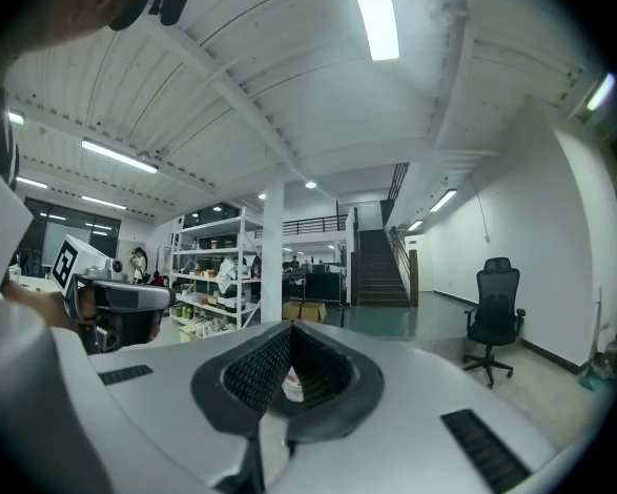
Q: If I'm looking through this camera, how far away is pixel (202, 150)?
A: 1.86 m
Q: Does pixel (282, 161) lie farther from the camera than pixel (160, 206)? Reply YES or NO.
A: NO
Q: How far is pixel (270, 318) from me, looking through this camera?
A: 2.14 m
Q: How long would a straight line from pixel (418, 310) to pixel (202, 150) be?
A: 4.81 m
Q: Estimate how far from the lens pixel (431, 221) is.
A: 4.47 m
Q: I want to know how far pixel (409, 325) is from the camera.
A: 2.17 m
Q: What's the depth to pixel (418, 310)?
A: 2.82 m
